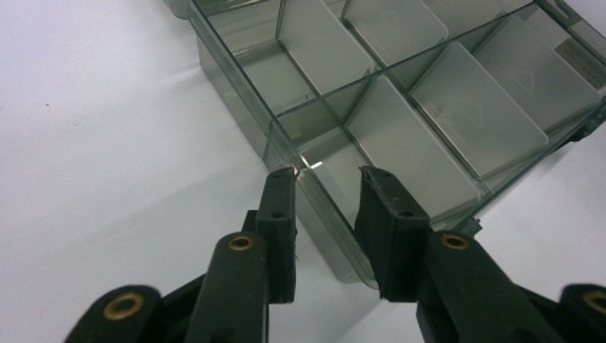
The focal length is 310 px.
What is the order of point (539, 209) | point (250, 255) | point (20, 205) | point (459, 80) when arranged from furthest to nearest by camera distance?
point (539, 209), point (459, 80), point (20, 205), point (250, 255)

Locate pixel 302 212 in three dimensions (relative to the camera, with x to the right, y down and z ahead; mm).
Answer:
(0, 16, 121)

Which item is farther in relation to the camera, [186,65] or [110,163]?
[186,65]

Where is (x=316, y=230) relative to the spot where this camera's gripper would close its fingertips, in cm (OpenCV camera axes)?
(-0.4, 1.5, 0.5)

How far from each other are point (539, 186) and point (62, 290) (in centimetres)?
23.0

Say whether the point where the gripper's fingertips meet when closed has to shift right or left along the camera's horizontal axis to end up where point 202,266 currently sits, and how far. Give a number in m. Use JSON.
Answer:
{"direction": "left", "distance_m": 0.049}

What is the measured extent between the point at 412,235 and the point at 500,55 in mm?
156

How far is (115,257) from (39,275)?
0.024 meters

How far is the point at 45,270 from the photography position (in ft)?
0.355

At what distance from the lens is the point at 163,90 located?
14.8 centimetres

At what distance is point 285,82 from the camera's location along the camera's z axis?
0.163m

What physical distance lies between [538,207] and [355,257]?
142 mm

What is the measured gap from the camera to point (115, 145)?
0.432ft

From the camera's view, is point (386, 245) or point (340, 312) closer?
point (386, 245)

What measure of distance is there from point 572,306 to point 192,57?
0.553 feet

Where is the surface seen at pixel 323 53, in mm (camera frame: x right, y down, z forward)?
(10, -55, 144)

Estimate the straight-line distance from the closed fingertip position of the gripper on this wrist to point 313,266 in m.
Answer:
0.036

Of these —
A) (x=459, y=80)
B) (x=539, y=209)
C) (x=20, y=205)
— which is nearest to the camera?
(x=20, y=205)

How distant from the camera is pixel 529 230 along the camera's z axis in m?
0.160

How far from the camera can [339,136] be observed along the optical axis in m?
0.155

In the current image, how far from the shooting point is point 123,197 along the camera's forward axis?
0.406ft

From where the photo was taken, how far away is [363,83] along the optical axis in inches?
4.79

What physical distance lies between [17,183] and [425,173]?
0.158 meters

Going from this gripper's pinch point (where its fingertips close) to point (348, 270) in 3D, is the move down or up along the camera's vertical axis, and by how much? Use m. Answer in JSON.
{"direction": "down", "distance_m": 0.029}

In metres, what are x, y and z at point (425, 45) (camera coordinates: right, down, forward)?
(0.061, -0.063, 0.154)

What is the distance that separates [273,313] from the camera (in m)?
0.119

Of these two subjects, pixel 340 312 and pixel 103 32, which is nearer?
pixel 340 312
